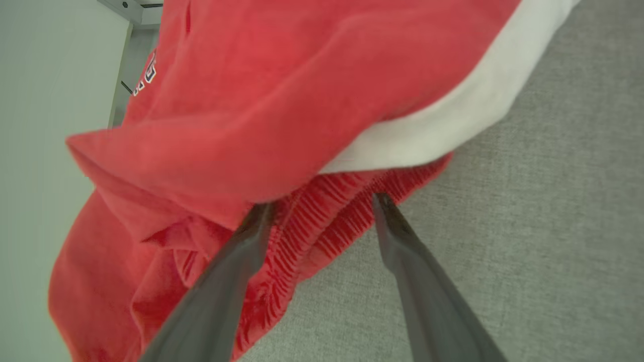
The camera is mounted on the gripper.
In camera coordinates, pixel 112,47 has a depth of 49.2 cm.
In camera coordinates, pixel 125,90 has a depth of 53.5 cm.
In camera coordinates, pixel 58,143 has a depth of 43.5 cm.
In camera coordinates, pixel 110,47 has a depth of 48.8 cm.
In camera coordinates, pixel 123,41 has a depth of 50.7 cm.
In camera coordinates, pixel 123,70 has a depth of 52.3 cm.
